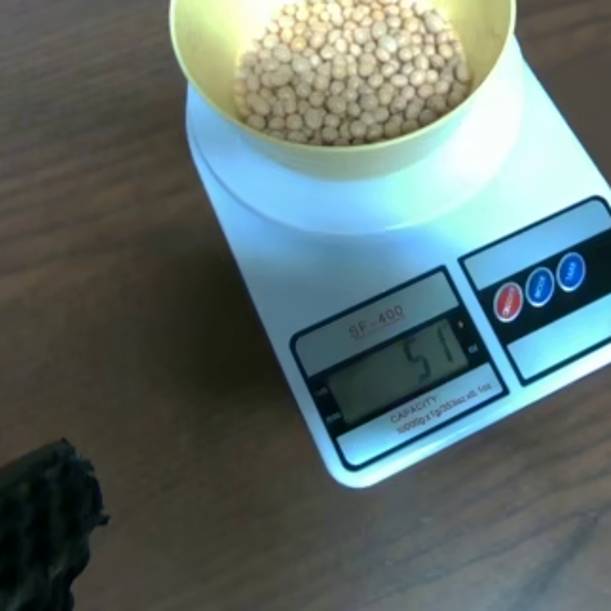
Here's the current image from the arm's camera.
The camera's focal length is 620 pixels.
Query: Along the approach direction, how far must the gripper still advance to reach the white scale at (454, 281)?
Result: Roughly 14.5 centimeters
Query: The white scale at (454, 281): left or right of the hand?
Result: Right
Query: Approach-axis distance from fingertips to the display at (420, 357), please.
Result: Roughly 12.5 centimeters
Query: Please report the left/right offset of the display at (420, 357) from the gripper.
Result: Right by 1.2 centimeters
